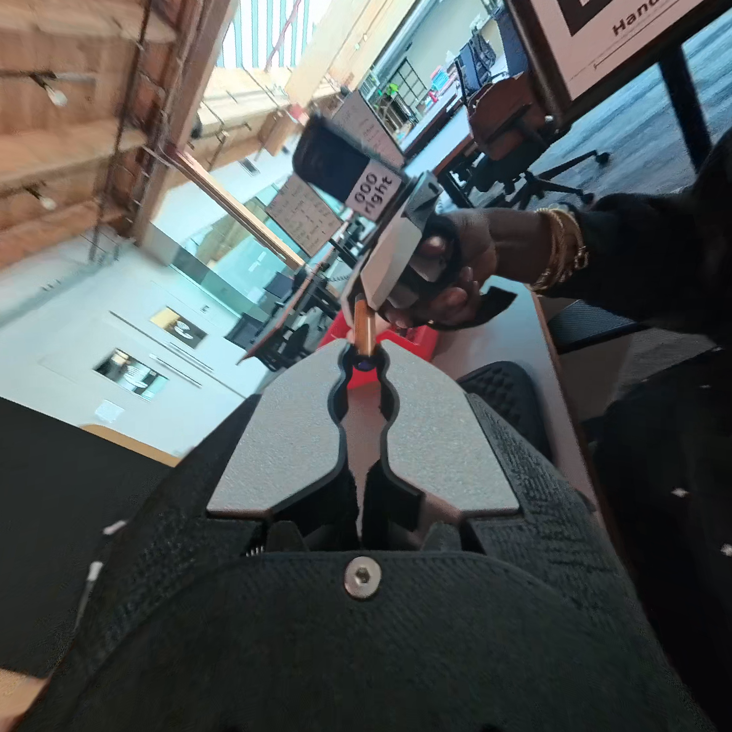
<question>how far between pixel [19, 729] and the short copper-coloured cylinder located at [365, 326]
Options: 0.08 m | 0.05 m | 0.13 m | 0.21 m</question>
<answer>0.13 m</answer>
<question>Let me know the depth of the short copper-coloured cylinder located at [365, 326].
Options: 0.07 m | 0.14 m | 0.04 m | 0.02 m</question>
<answer>0.14 m</answer>
<question>Tell me the distance from the camera to pixel [644, 113].
Options: 0.44 m | 1.15 m | 0.72 m | 1.85 m</question>
<answer>1.85 m</answer>
<question>Order pixel [126, 66] and pixel [19, 729] by distance to the camera: which is closest?
Options: pixel [126, 66] | pixel [19, 729]</question>
<answer>pixel [19, 729]</answer>
<question>How far back is pixel [50, 122] relative to pixel [447, 262], as seen by the camera?
Options: 2.88 m | 5.74 m</question>
<answer>2.88 m</answer>
<question>depth of pixel [429, 119]
Options: 1.19 m | 2.36 m</question>
<answer>2.36 m</answer>
<question>how far is it pixel [349, 116] to pixel [429, 119]
Options: 1.52 m | 0.72 m</question>
<answer>1.52 m</answer>
<question>What's the range from the camera to pixel [349, 116]?
Options: 1.25 m | 0.67 m</question>
<answer>1.25 m</answer>
